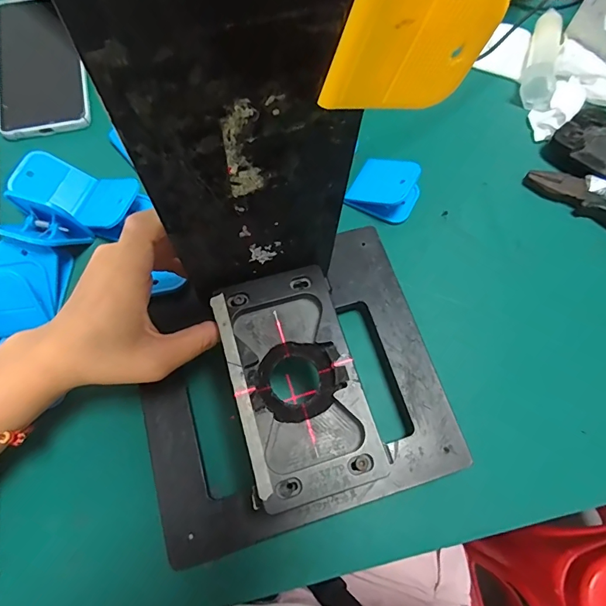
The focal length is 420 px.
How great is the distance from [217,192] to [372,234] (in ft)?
0.596

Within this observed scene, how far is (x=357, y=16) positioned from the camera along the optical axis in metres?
0.125

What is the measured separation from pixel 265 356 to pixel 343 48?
0.554 feet

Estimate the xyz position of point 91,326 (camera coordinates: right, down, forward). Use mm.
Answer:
(-112, 13, 224)

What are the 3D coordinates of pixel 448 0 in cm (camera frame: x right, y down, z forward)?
(4.4, -9.1, 12.7)

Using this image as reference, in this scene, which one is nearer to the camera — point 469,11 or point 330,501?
point 469,11

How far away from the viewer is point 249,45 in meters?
0.126

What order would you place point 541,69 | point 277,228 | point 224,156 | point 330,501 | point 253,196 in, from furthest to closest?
point 541,69, point 330,501, point 277,228, point 253,196, point 224,156

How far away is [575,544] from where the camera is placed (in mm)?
562

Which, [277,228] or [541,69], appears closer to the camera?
[277,228]

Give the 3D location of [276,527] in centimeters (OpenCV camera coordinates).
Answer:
(-1.6, 13.9, 26.2)

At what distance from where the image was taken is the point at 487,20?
13.9 centimetres

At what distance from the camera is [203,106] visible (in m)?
0.140

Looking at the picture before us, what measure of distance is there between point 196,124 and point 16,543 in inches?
11.48

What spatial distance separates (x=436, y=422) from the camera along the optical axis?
28.6 centimetres

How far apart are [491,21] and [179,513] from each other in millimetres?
290

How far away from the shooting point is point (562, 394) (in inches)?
12.60

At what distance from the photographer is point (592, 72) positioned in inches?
16.19

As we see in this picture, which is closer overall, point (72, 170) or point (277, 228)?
point (277, 228)

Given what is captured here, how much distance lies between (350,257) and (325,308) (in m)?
0.083

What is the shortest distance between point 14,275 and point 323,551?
28.2cm

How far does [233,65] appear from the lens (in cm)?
13.0

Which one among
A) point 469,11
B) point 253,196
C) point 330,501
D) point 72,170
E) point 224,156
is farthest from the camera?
point 72,170
